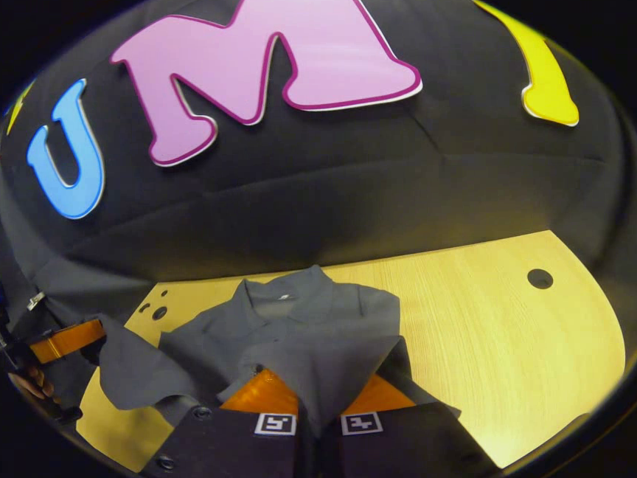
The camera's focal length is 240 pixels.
> What's the camera's distance to the dark grey collared shirt near (287,331), in centimeters?
Depth: 36.3 centimetres.
> Say which is more distant from the camera: point (247,288) or point (485,302).
I'd go with point (247,288).
> What distance is point (339,119) from the camera at, in centimeters?
I'd say 23.7 centimetres.
> How far is it from the dark grey collared shirt near (287,331) over to the yellow wooden bench near (500,338), in centimeters?
About 33.7 centimetres.
